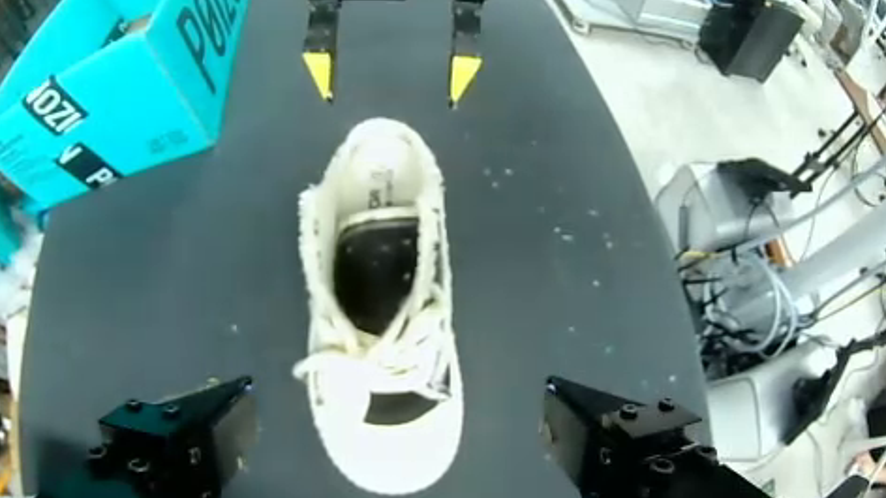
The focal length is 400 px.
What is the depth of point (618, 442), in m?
0.064
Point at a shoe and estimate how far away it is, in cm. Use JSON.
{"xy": [380, 373], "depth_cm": 19.5}
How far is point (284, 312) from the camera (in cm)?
29.1
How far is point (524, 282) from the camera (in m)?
0.293
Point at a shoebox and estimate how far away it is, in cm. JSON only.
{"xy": [113, 94], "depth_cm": 26.5}
